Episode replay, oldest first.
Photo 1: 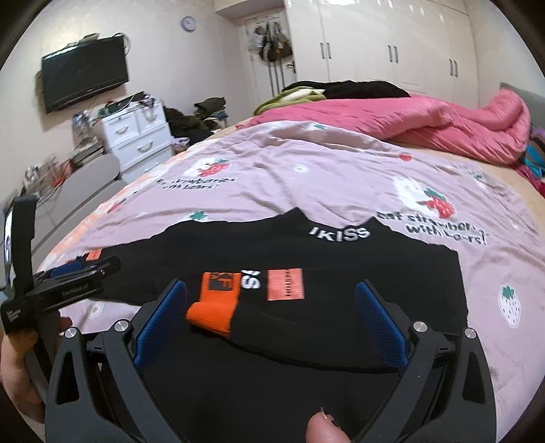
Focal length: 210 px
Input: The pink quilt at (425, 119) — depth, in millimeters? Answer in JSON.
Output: {"value_mm": 592}
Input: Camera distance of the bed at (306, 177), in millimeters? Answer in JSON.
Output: {"value_mm": 462}
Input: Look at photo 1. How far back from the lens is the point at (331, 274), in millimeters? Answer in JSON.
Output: {"value_mm": 243}
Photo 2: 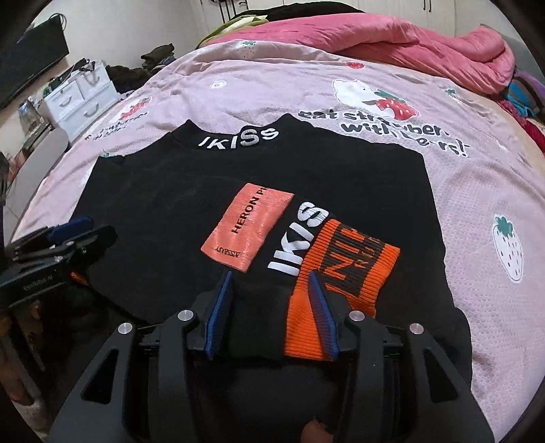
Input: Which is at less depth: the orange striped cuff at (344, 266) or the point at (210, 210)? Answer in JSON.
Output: {"value": "orange striped cuff at (344, 266)"}
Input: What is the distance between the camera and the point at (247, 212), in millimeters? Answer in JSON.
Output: {"value_mm": 148}
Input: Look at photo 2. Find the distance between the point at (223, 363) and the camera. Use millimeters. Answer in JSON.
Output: {"value_mm": 98}
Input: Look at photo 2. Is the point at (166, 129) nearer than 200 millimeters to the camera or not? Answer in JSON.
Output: {"value": false}
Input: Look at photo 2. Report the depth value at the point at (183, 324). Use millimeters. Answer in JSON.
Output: {"value_mm": 68}
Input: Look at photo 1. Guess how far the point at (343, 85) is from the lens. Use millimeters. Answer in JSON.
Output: {"value_mm": 853}
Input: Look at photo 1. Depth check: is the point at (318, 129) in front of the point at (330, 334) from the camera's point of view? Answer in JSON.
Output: {"value": false}
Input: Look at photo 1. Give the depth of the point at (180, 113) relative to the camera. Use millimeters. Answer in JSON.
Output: {"value_mm": 1589}
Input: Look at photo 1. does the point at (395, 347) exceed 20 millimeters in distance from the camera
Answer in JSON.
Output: {"value": true}
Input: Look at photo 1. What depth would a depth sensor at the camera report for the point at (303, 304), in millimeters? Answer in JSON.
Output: {"value_mm": 215}
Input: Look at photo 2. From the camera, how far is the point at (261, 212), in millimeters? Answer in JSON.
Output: {"value_mm": 146}
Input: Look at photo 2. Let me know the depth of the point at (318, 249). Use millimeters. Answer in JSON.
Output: {"value_mm": 120}
